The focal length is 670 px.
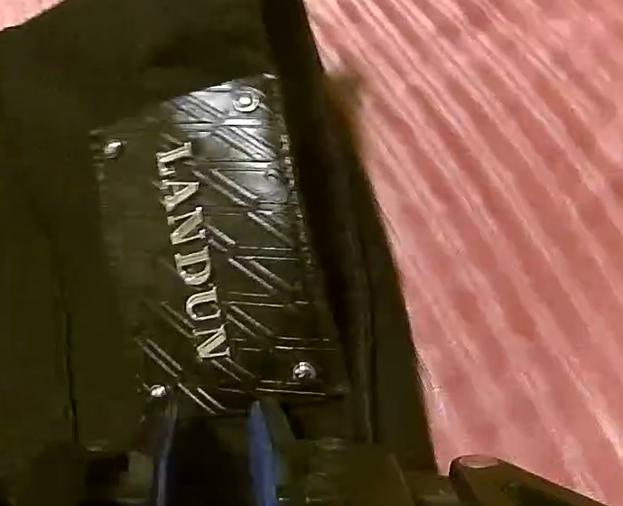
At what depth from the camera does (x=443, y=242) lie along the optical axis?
0.203 meters

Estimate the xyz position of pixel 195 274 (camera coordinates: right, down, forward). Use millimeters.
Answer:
(-27, 5, 153)

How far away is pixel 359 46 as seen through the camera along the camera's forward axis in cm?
25.2

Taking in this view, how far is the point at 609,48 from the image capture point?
0.697 feet

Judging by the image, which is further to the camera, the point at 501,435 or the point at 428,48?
the point at 428,48

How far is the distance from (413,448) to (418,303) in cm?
4.6

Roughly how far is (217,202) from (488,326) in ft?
0.285

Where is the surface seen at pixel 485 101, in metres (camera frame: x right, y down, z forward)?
(0.060, -0.051, 0.221)

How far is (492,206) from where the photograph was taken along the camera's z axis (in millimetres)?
204

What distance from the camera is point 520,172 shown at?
0.675 ft

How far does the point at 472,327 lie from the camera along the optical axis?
0.621 ft

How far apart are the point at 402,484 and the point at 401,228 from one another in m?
0.131

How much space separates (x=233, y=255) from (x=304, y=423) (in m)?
0.042

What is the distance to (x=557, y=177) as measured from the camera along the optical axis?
0.660ft

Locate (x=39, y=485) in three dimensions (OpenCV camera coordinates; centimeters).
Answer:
(-3.4, 3.0, 7.7)

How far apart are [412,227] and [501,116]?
0.050 m

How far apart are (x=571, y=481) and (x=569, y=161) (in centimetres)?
9.8

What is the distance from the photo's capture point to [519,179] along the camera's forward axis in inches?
8.05

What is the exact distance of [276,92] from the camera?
15.5 centimetres

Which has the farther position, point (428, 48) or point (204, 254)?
point (428, 48)
